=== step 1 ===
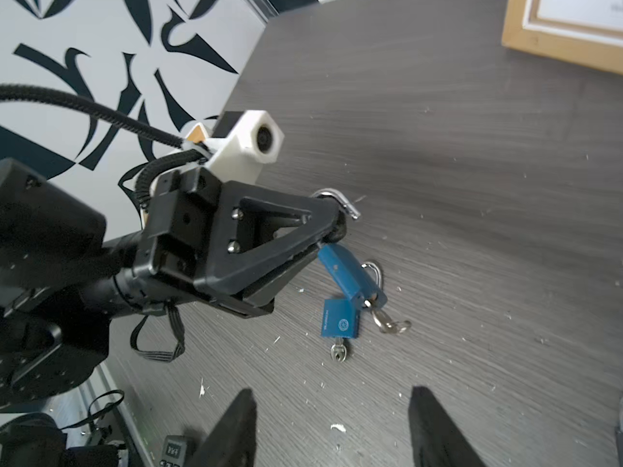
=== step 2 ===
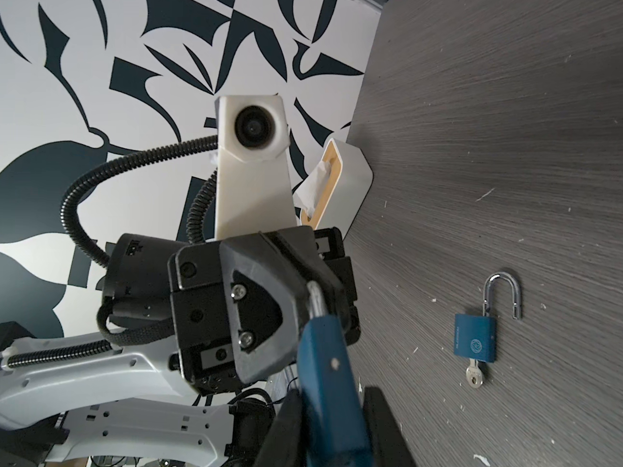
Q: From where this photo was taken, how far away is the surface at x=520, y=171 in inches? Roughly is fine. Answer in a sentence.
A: The camera is 11 inches from the surface at x=520, y=171.
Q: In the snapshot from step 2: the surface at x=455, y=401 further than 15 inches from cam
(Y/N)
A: N
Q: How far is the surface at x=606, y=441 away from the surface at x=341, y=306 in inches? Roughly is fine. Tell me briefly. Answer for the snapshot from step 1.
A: 8 inches
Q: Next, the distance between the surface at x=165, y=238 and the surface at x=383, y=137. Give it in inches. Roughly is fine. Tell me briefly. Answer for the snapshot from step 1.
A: About 11 inches, straight-line.
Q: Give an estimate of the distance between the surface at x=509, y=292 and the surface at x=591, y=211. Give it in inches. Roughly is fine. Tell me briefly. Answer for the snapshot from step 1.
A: Best guess: 3 inches.
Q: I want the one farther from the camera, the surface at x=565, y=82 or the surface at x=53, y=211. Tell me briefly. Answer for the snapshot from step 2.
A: The surface at x=53, y=211, I'd say.
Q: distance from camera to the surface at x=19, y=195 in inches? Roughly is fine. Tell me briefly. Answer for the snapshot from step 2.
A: Maybe 25 inches.
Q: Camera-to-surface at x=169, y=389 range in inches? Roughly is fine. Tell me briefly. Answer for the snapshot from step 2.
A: 12 inches.
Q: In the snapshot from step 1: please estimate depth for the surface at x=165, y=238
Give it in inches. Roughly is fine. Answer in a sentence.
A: The depth is 7 inches.
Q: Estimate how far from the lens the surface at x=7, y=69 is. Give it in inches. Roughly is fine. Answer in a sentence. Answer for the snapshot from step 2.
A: That's 23 inches.
